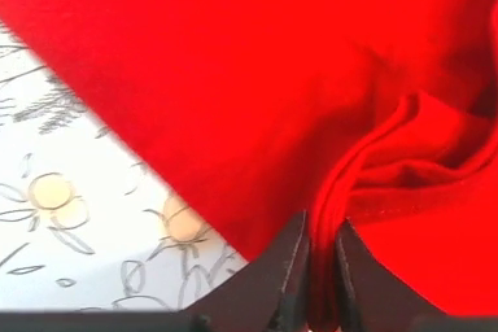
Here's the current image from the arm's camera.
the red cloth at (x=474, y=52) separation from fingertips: 79 millimetres
